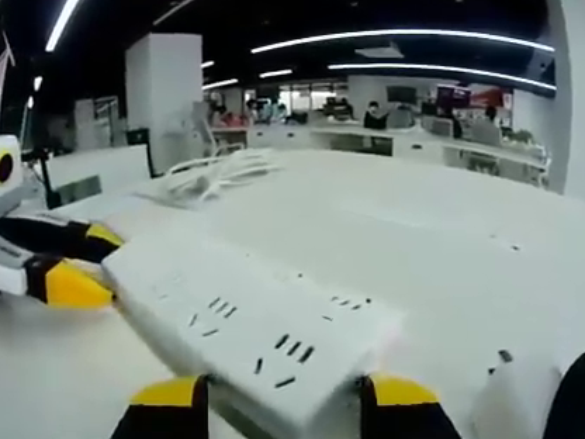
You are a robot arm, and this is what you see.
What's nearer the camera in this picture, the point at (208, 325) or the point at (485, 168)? the point at (208, 325)
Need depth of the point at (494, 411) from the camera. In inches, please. 3.2 inches
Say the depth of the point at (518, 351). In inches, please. 5.3 inches
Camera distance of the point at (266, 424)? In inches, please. 3.9 inches
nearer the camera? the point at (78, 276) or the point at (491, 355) the point at (491, 355)
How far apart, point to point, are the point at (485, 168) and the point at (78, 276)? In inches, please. 148.2 inches
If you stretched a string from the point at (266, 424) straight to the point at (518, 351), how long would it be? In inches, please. 6.3 inches
